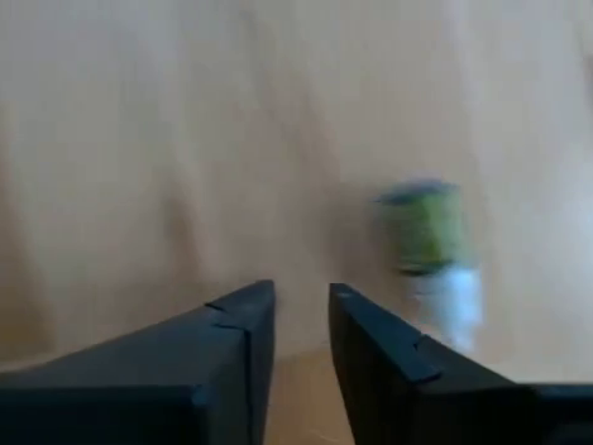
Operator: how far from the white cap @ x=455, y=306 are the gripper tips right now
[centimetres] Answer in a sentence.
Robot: The gap between the jaw tips and the white cap @ x=455, y=306 is about 4.9 cm.
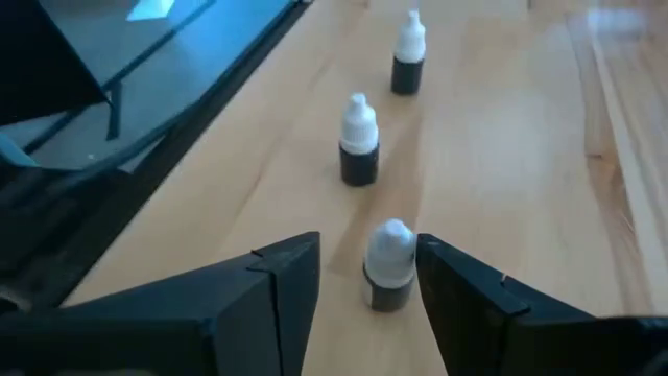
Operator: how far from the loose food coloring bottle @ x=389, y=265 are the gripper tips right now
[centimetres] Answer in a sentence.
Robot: The gap between the jaw tips and the loose food coloring bottle @ x=389, y=265 is about 0.8 cm.
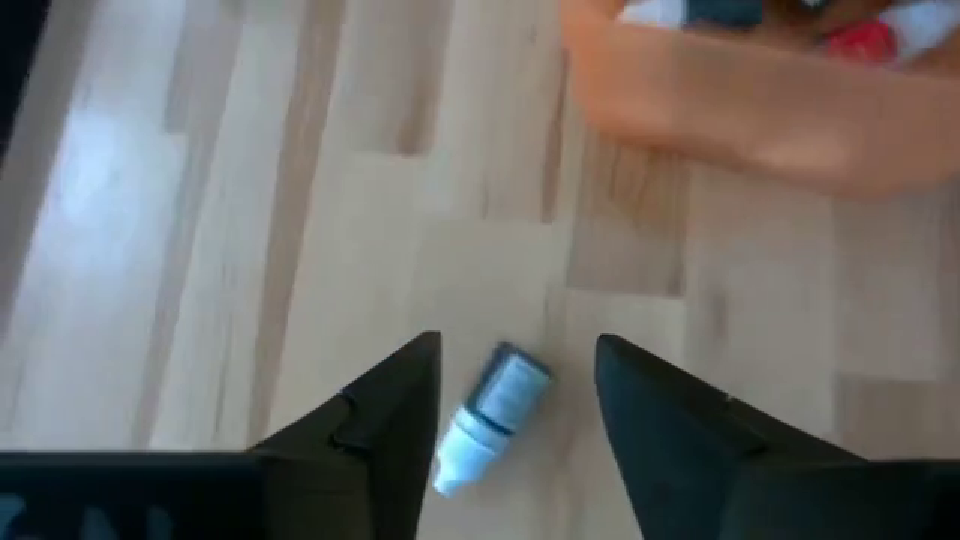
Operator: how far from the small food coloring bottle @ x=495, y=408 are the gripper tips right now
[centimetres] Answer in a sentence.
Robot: The gap between the jaw tips and the small food coloring bottle @ x=495, y=408 is about 4.1 cm.
